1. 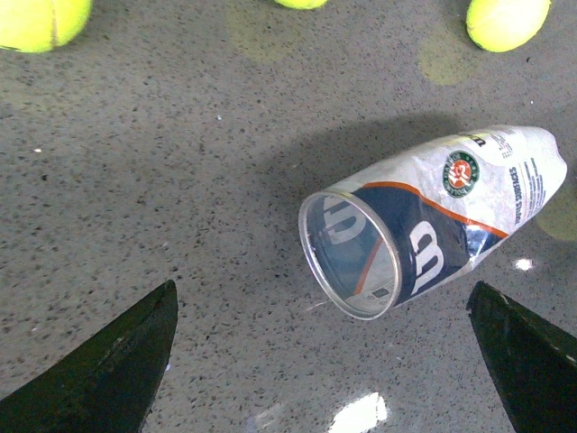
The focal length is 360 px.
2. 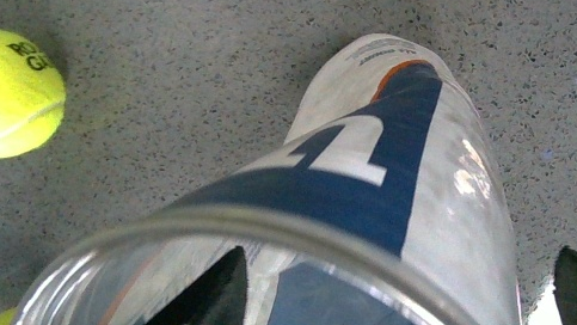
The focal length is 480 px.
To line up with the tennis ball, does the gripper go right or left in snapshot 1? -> Right
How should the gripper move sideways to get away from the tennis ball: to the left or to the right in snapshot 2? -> Right
